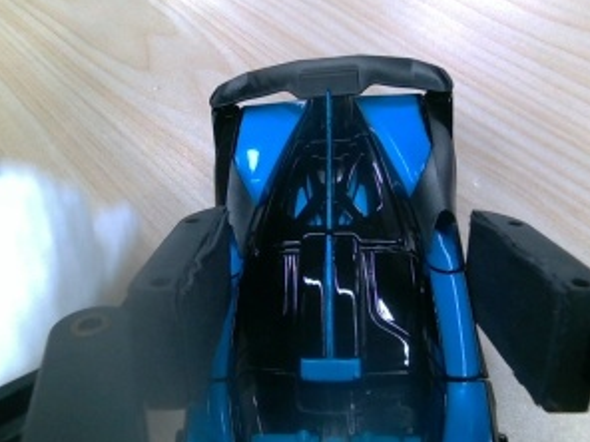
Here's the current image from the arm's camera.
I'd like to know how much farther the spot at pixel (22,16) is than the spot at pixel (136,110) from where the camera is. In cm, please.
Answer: Roughly 4.5 cm.
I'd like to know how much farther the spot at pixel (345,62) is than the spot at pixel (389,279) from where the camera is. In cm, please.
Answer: Roughly 4.4 cm.
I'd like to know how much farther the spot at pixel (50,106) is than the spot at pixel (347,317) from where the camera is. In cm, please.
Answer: Roughly 10.3 cm.
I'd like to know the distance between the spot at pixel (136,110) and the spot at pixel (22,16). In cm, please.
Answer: Roughly 10.3 cm.
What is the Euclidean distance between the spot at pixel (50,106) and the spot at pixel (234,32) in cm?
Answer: Roughly 8.3 cm.
